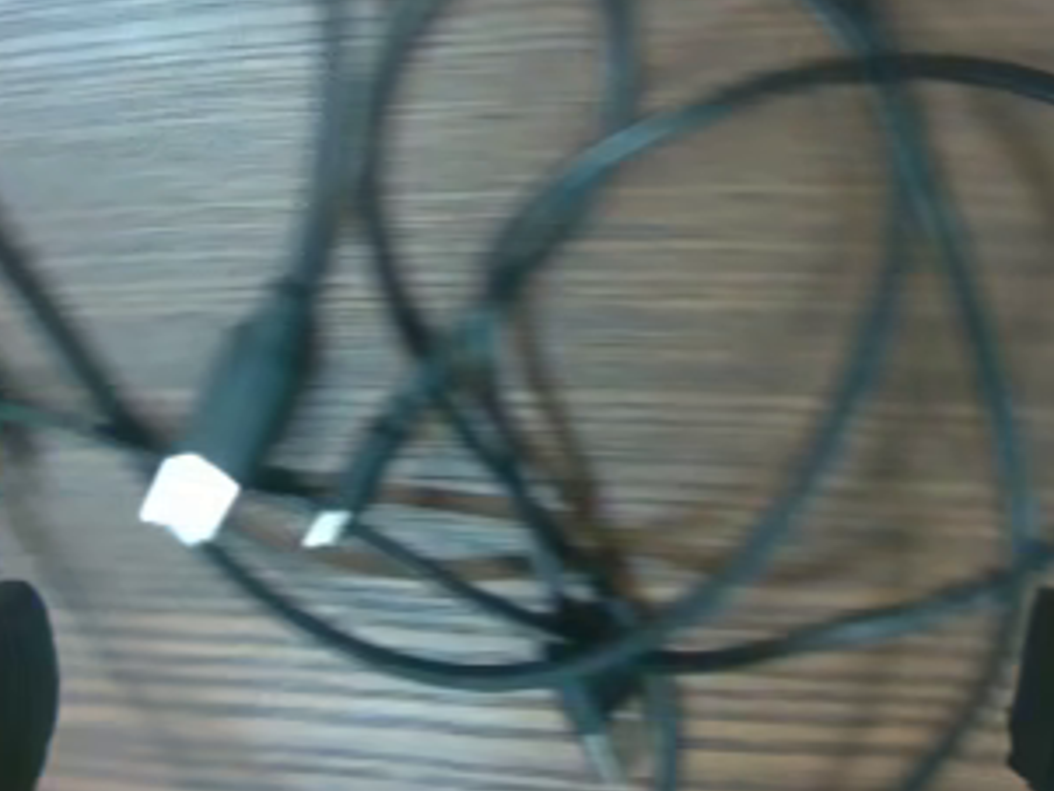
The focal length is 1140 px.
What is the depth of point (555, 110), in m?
0.174
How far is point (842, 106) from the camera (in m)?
0.162
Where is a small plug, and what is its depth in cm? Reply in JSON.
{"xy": [264, 365], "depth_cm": 19.1}
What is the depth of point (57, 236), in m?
0.205
